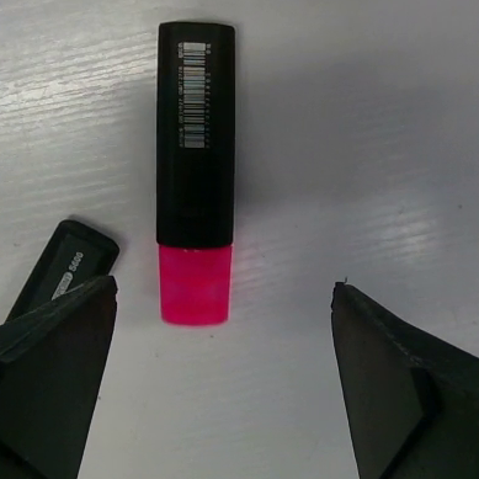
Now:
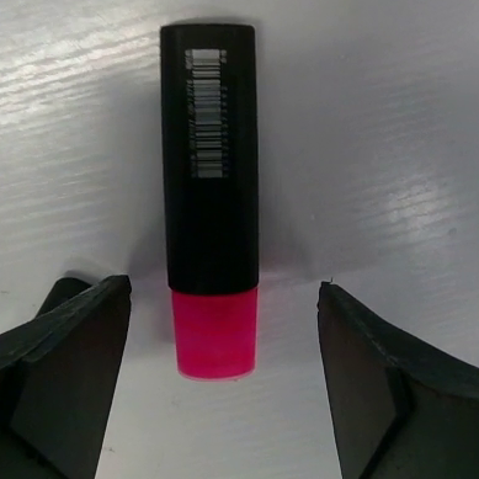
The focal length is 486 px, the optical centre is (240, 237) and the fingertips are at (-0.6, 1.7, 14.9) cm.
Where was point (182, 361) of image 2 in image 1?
[165, 309]
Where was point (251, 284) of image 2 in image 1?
[228, 241]
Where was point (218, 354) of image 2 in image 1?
[197, 302]
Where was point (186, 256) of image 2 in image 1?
[172, 213]
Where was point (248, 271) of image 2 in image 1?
[224, 228]
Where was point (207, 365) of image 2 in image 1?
[187, 312]
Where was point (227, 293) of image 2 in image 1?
[206, 247]
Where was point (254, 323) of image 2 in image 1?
[228, 275]
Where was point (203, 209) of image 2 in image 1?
[188, 174]
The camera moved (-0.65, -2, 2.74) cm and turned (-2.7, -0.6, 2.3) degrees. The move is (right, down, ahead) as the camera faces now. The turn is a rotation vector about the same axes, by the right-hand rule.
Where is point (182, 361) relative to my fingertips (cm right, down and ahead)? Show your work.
In image 1: (165, 309)
Lens distortion: small
With the camera's turn undone = (165, 309) rotated by (2.7, 0.6, -2.3) degrees = (173, 288)
Shift in y = 288 - 361 = -73 px
Pixels from centre = 288 - 237 = 51 px
Depth = (focal length · move down - pixels from centre · move ahead) / shift = (486 · (-2) - 51 · 2.74) / (-73) = (-972 - 139.74) / (-73) = -1111.74 / (-73) = 15.2 cm
Right of the camera = (x - centre x) · depth / focal length = (182 - 240) · 15.2 / 486 = -1.8 cm
Down from the camera = (y - centre y) · depth / focal length = (361 - 237) · 15.2 / 486 = 3.9 cm
From the fingertips = (right, down, depth) - fingertips = (-1.8, 3.9, 15.2) - (-0.6, 1.7, 14.9) = (-1.2, 2.2, 0.3) cm
Would closing now pinch that exact spot? maybe
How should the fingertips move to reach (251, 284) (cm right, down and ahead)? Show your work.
In image 1: (228, 241)
Lens distortion: small
With the camera's turn undone = (228, 241) rotated by (2.7, 0.6, -2.3) degrees = (233, 218)
Shift in y = 218 - 284 = -66 px
Pixels from centre = 218 - 237 = -19 px
Depth = (focal length · move down - pixels from centre · move ahead) / shift = (486 · (-2) - (-19) · 2.74) / (-66) = (-972 - (-52.06)) / (-66) = -919.94 / (-66) = 13.9 cm
Right of the camera = (x - centre x) · depth / focal length = (251 - 240) · 13.9 / 486 = 0.3 cm
Down from the camera = (y - centre y) · depth / focal length = (284 - 237) · 13.9 / 486 = 1.3 cm
From the fingertips = (right, down, depth) - fingertips = (0.3, 1.3, 13.9) - (-0.6, 1.7, 14.9) = (0.9, -0.4, -1.0) cm
Would closing now pinch that exact spot? maybe
